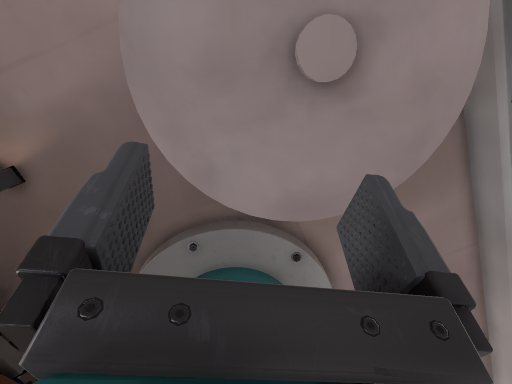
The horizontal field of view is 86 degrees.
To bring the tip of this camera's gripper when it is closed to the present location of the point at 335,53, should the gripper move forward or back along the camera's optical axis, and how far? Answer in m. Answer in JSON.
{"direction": "forward", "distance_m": 0.050}

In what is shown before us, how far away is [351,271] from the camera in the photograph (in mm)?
127

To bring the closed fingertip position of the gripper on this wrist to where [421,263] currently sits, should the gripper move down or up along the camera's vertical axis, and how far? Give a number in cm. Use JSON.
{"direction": "down", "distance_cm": 2.4}

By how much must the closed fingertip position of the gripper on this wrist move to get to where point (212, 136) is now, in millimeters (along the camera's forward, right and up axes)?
(96, -35, 45)

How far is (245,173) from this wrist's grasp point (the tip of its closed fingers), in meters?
0.112

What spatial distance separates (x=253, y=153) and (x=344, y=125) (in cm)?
7.9

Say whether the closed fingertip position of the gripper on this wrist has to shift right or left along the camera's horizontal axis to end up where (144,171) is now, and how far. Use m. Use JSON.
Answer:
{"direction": "left", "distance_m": 0.045}

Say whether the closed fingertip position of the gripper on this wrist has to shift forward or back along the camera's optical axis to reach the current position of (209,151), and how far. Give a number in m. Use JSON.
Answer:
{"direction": "forward", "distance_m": 0.102}

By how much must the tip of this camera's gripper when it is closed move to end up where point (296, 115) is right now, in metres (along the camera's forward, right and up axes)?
(0.091, 0.033, 0.061)

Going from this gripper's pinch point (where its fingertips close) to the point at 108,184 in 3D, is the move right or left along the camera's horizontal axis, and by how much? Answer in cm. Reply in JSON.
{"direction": "left", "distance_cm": 4.8}

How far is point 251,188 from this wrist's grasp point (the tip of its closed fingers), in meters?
0.117

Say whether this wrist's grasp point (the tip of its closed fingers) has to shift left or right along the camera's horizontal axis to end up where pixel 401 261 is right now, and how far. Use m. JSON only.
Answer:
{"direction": "right", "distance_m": 0.050}

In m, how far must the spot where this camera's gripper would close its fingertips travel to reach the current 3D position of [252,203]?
0.124

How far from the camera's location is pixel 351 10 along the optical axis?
19.9 centimetres

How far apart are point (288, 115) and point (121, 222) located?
165 mm

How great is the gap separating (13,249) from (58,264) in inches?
31.31

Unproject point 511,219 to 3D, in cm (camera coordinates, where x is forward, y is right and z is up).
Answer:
(61.5, 56.9, -6.1)

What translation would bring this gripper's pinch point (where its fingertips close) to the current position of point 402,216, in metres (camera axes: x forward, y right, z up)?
(-0.026, 0.056, -0.010)

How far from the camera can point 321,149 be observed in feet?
0.771

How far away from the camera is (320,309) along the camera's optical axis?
6.5 cm
